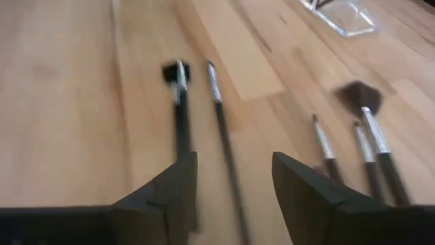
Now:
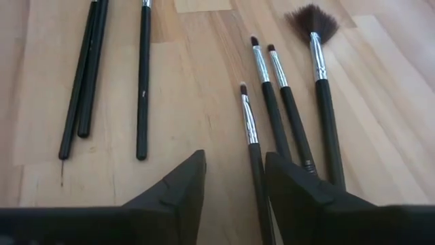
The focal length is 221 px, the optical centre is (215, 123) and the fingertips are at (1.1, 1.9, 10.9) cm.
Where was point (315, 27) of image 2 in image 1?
[364, 101]
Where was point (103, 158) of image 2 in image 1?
out of view
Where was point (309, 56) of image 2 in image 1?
[364, 128]
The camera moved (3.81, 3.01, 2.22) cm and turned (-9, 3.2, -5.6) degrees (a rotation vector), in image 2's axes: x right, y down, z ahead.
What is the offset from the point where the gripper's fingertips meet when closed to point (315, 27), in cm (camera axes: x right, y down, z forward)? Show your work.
Same point in image 1: (364, 101)
Lens distortion: small
With the camera's turn undone = (364, 101) rotated by (9, -3.2, 5.6) degrees = (353, 81)
Parallax in y = 81 - 27 = 54 px
Pixels from centre = 81 - 123 = -42 px
Depth = (focal length * move down - pixels from centre * move ahead) / parallax = (221 * 3.01 - (-42) * 2.22) / 54 = (665.21 - (-93.24)) / 54 = 758.45 / 54 = 14.0 cm
Right of the camera = (x - centre x) * depth / focal length = (315 - 215) * 14.0 / 221 = 6.3 cm
Down from the camera = (y - centre y) * depth / focal length = (27 - 123) * 14.0 / 221 = -6.1 cm
Offset = (right, down, depth) - fingertips = (6.3, -6.1, 14.0) - (1.1, 1.9, 10.9) = (5.2, -8.0, 3.1) cm
Between the fingers? no
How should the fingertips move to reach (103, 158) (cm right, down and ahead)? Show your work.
Same point in image 1: out of view, so can't triangulate
Depth by eye: about 9.5 cm
Right of the camera = (x - centre x) * depth / focal length = (103 - 215) * 9.5 / 221 = -4.8 cm
Down from the camera = (y - centre y) * depth / focal length = (158 - 123) * 9.5 / 221 = 1.5 cm
Offset = (right, down, depth) - fingertips = (-4.8, 1.5, 9.5) - (1.1, 1.9, 10.9) = (-5.9, -0.4, -1.4) cm
Between the fingers? no
